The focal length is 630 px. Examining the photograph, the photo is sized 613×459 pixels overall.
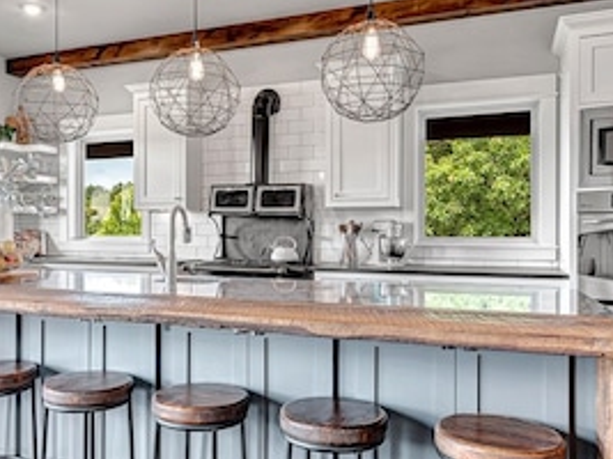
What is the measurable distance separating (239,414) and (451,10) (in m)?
3.55

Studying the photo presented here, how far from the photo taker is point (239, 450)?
236 centimetres

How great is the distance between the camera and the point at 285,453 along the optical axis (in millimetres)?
2307

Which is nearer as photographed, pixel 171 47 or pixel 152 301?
pixel 152 301

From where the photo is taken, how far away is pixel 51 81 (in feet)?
9.91

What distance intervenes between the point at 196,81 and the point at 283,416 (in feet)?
5.64

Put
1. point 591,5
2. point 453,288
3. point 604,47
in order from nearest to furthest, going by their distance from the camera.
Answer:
1. point 453,288
2. point 604,47
3. point 591,5

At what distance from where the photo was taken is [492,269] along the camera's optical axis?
461 centimetres

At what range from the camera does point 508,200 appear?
504 cm

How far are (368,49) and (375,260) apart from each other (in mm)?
2759

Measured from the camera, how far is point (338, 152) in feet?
16.5

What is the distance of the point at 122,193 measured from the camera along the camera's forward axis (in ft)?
20.3

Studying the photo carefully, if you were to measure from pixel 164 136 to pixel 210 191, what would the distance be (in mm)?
623

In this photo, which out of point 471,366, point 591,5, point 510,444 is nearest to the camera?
point 510,444

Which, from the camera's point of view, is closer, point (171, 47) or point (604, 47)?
point (604, 47)

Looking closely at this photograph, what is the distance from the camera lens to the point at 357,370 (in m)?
2.23

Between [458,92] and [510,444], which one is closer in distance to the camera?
[510,444]

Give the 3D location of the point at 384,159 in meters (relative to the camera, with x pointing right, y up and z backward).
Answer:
(0.56, 0.53, -4.91)

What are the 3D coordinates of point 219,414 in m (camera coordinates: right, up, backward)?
(-0.29, -0.59, -2.01)

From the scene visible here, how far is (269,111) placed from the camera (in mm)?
5351

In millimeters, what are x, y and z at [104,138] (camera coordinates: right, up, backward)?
(-2035, 904, -6132)

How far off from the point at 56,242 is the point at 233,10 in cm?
312

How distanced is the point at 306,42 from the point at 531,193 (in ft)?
7.19
